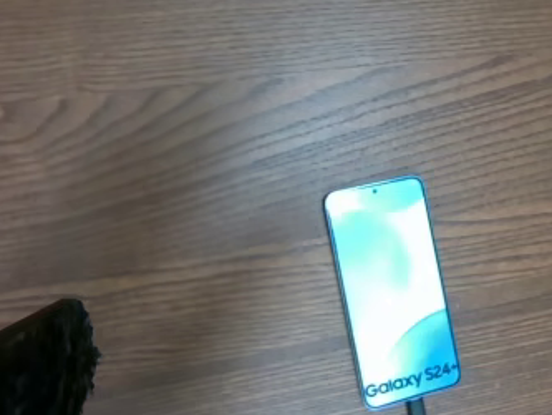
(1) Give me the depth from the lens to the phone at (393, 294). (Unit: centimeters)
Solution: Around 39.1 centimeters.
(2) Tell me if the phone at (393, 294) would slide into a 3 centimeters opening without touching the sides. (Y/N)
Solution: N
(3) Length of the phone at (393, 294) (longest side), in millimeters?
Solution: close to 158 millimeters
